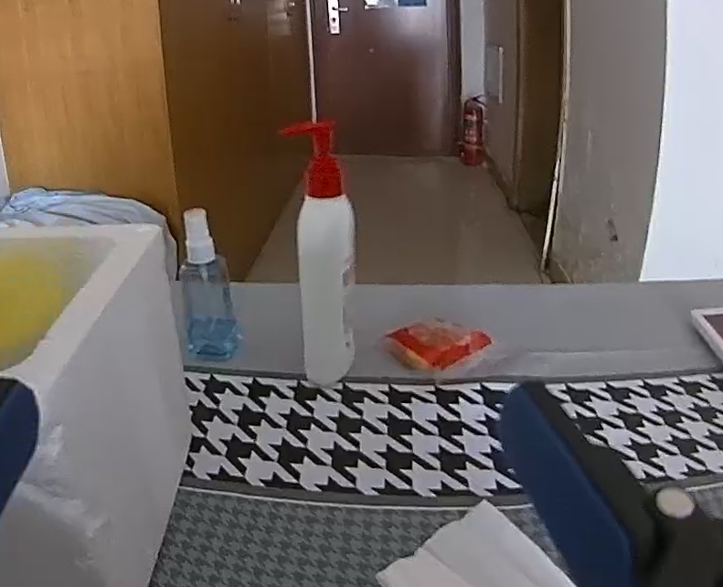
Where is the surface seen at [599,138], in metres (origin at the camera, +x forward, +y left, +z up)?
(1.629, -0.774, 0.463)

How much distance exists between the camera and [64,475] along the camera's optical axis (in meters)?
0.181

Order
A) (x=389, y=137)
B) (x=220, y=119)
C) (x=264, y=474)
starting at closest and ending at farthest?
(x=264, y=474), (x=220, y=119), (x=389, y=137)

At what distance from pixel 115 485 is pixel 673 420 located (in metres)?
0.386

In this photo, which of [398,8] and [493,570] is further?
[398,8]

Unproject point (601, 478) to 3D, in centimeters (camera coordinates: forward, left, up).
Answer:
(8.4, -4.0, -3.1)

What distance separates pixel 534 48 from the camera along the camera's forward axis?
96.87 inches

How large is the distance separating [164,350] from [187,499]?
10.1 cm

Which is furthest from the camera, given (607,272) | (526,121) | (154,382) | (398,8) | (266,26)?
(398,8)

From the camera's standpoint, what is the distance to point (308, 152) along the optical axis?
365.2 cm

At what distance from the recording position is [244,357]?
47.1 cm

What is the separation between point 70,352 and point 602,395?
383 millimetres

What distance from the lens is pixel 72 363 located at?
188mm

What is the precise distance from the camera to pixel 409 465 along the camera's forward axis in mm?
362

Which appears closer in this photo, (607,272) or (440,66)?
(607,272)

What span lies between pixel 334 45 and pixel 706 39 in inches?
113.79

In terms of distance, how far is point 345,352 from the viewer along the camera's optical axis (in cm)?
43.6

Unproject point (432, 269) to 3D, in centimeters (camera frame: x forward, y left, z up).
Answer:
(231.7, -29.6, 9.6)

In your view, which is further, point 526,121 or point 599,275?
point 526,121

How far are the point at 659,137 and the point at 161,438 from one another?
4.370 feet

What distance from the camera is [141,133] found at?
54.53 inches

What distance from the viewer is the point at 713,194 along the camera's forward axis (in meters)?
1.252

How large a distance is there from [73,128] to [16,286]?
52.19 inches
